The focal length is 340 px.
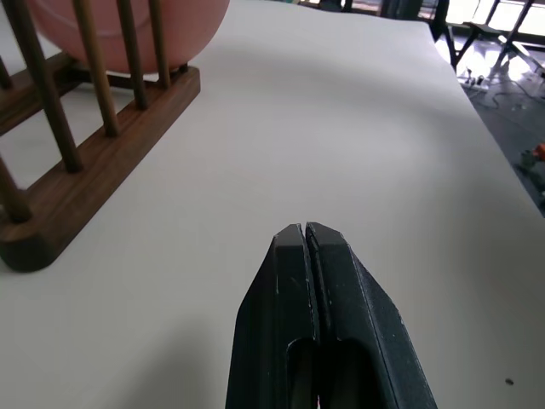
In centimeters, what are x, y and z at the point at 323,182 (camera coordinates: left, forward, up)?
(-3.2, 21.3, 1.5)

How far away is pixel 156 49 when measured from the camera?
0.235 m

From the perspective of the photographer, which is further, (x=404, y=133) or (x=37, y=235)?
(x=404, y=133)

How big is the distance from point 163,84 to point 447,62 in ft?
1.199

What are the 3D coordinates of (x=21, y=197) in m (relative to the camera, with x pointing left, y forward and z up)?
(0.106, 0.139, 0.004)

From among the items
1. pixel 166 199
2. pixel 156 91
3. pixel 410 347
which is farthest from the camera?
pixel 156 91

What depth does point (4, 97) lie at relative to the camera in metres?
0.228

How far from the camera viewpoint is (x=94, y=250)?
0.522 ft

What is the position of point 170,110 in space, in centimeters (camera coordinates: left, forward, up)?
(7.5, 24.6, 7.1)

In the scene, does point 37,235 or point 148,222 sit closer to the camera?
point 37,235

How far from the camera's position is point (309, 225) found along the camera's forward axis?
0.301 ft

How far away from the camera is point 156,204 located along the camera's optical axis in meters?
0.187

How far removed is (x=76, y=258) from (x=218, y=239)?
0.066 metres

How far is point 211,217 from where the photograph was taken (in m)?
0.182

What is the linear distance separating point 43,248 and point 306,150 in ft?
0.548

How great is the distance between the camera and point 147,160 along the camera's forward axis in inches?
8.54

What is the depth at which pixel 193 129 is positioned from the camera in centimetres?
25.0

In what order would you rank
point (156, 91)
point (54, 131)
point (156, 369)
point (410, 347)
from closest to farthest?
point (410, 347) < point (156, 369) < point (54, 131) < point (156, 91)

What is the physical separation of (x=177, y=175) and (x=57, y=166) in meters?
0.063

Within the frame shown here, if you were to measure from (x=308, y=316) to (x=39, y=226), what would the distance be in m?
0.134

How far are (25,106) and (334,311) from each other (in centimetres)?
27.6

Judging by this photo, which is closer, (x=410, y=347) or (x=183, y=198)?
(x=410, y=347)

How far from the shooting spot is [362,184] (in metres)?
0.216
